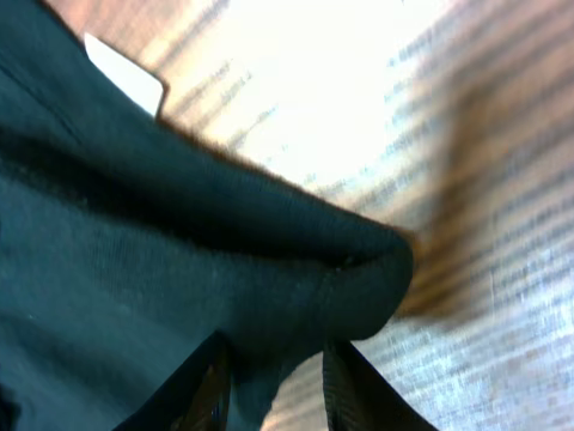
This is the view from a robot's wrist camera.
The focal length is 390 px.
depth to point (550, 187): 3.3 in
farther from lens, point (98, 108) or point (492, 115): Point (98, 108)
point (168, 200) depth (from camera): 4.3 in
camera-to-point (121, 97) distance: 4.1 in
